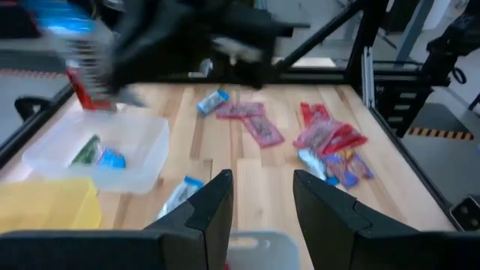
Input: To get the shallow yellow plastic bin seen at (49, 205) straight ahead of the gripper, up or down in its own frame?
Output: Down
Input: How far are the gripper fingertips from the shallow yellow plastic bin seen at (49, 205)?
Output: Around 37.6 centimeters
